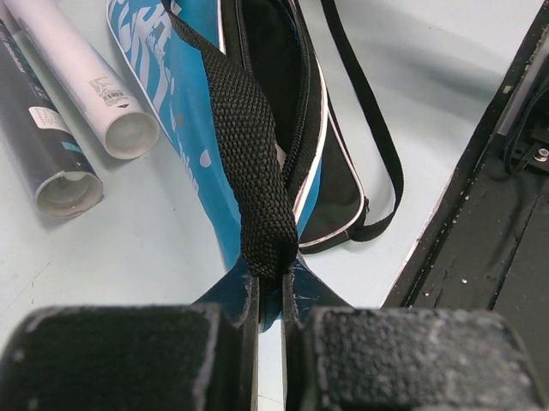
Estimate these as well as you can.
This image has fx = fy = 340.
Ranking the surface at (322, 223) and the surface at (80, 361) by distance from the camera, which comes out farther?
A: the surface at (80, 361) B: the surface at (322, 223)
B
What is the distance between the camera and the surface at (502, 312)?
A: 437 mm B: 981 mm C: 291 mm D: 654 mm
C
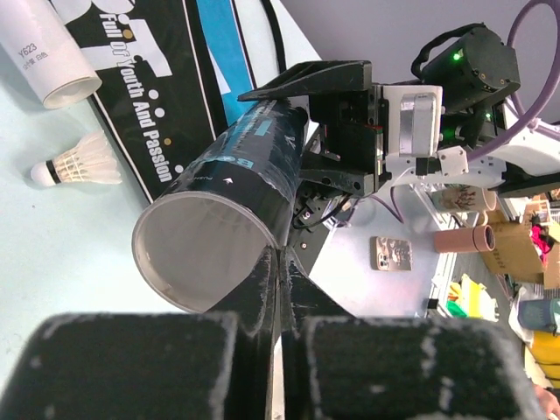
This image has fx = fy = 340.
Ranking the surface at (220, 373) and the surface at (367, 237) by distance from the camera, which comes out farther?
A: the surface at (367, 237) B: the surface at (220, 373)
A
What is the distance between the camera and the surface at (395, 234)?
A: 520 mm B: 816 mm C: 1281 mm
B
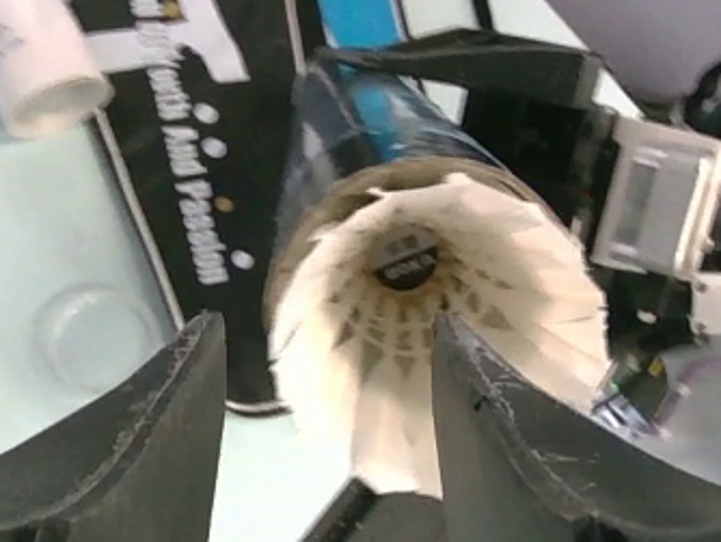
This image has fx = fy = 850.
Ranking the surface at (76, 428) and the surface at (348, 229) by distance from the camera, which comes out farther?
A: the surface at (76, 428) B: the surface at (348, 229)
B
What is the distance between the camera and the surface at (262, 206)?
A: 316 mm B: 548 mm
B
